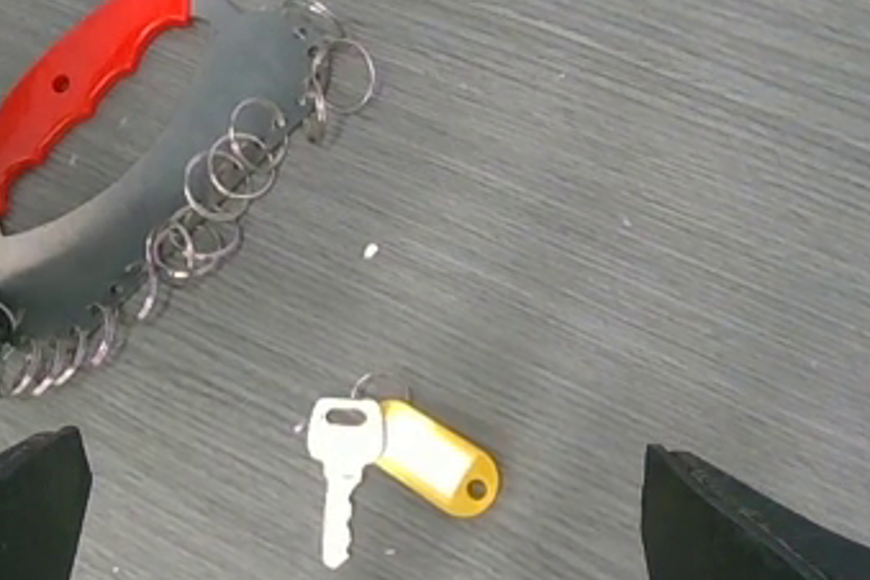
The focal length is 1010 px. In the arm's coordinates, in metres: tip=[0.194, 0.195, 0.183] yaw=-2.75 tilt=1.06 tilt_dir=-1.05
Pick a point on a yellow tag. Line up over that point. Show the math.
Yellow tag: pixel (442, 463)
Where the gripper would land: (487, 495)
Error right in the picture: about -0.014 m
Error up in the picture: about 0.010 m
Picture right, in the arm's axes = (cos(yaw), sin(yaw)) = (cos(-2.75), sin(-2.75)) = (-0.924, -0.382)
Picture up, in the arm's axes = (-sin(yaw), cos(yaw)) = (0.382, -0.924)
Move = error right * picture right + error up * picture up = -0.014 * (-0.924, -0.382) + 0.010 * (0.382, -0.924) = (0.017, -0.004) m
New position = tip + move = (0.194, 0.195) + (0.017, -0.004) = (0.211, 0.191) m
Length of the move = sqrt(0.017^2 + (-0.004)^2) = 0.017 m
Already lined up (within 0.02 m)? 0.017 < 0.02, so yes
